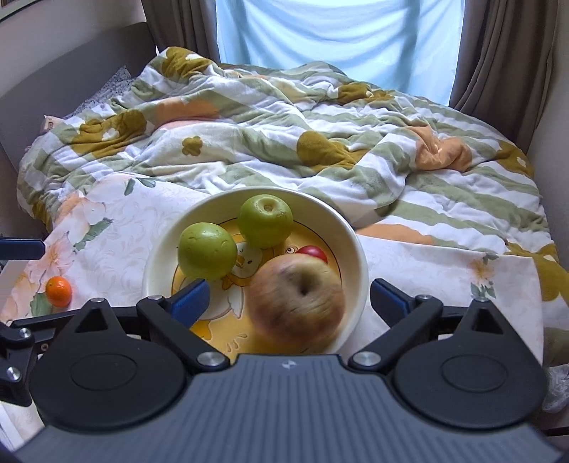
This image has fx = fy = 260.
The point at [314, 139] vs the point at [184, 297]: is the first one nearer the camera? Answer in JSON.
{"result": false}
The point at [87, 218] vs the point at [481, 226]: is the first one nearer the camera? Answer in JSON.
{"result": true}
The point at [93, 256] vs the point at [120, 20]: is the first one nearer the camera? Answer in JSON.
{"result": true}
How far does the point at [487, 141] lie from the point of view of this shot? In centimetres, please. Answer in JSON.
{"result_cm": 68.1}
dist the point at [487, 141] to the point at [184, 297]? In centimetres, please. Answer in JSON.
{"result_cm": 97.0}
